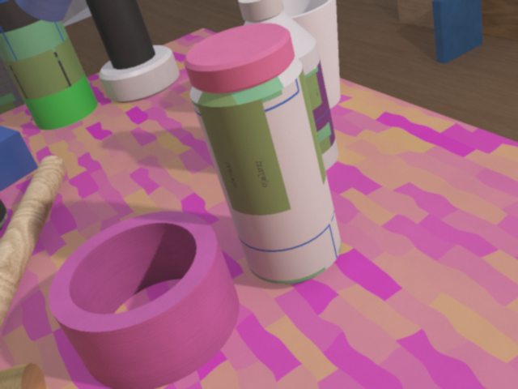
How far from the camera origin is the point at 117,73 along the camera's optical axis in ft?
2.17

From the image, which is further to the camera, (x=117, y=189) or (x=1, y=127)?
(x=1, y=127)

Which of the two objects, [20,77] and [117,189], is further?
[20,77]

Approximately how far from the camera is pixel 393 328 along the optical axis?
307mm

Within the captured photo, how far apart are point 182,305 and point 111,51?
0.45 metres

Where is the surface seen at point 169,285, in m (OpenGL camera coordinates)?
(-0.059, -0.060, -0.383)

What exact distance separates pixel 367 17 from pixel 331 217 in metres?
2.95

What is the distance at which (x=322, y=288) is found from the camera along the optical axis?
0.35 m

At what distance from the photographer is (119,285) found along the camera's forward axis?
1.228ft

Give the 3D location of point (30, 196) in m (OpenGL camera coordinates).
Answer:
(-0.191, -0.002, -0.483)

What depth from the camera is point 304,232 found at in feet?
1.08

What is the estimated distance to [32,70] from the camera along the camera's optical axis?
0.62m

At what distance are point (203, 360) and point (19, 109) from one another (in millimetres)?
560

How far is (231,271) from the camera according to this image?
37.9 cm

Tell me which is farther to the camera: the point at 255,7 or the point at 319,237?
the point at 255,7

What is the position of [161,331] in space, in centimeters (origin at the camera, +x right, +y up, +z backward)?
(-5.0, -7.0, -29.5)

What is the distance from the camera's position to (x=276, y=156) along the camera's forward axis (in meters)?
0.30

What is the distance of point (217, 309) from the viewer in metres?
0.32

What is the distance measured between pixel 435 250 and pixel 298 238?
3.41 inches

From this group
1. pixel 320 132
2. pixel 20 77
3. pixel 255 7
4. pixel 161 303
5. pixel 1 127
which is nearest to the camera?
pixel 161 303

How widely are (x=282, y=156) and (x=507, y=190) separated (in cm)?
16.9

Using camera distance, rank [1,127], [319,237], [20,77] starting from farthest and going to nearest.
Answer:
1. [20,77]
2. [1,127]
3. [319,237]

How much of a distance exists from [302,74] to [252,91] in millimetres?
33
